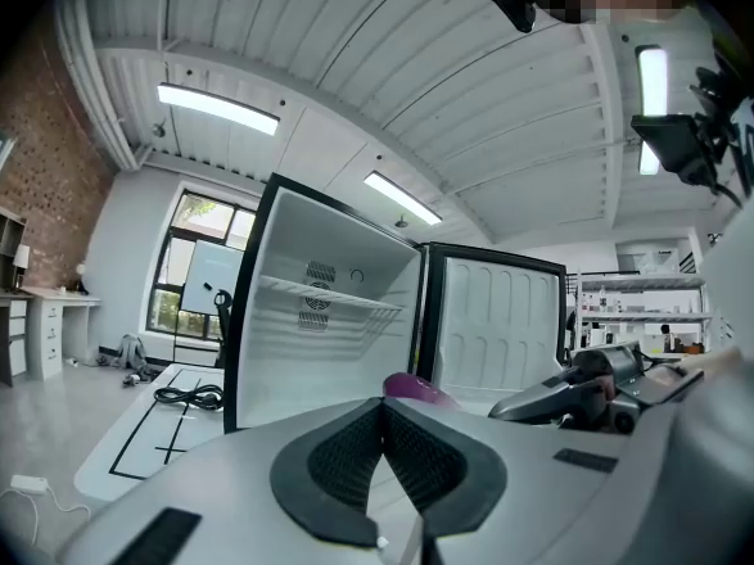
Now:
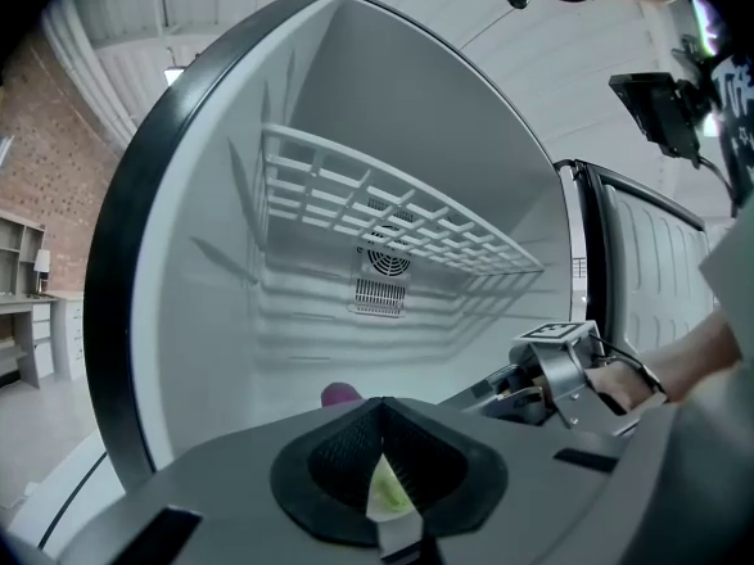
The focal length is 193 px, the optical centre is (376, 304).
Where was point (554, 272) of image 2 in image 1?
[406, 311]
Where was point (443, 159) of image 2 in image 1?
[347, 249]
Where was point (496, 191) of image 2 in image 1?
[383, 261]
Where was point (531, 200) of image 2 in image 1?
[402, 267]
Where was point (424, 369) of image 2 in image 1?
[341, 363]
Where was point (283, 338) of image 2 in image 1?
[261, 342]
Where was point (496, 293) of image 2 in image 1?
[380, 319]
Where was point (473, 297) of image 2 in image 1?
[371, 321]
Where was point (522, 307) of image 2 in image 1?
[391, 329]
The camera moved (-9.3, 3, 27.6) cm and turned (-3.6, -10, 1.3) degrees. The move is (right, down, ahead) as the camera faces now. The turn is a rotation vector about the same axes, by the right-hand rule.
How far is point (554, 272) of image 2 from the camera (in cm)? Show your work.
In image 1: (406, 311)
Lens distortion: too large to triangulate
Depth by eye ~ 22.8 cm
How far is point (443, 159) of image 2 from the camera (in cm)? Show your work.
In image 1: (347, 249)
Lens distortion: too large to triangulate
Depth by eye ~ 23.8 cm
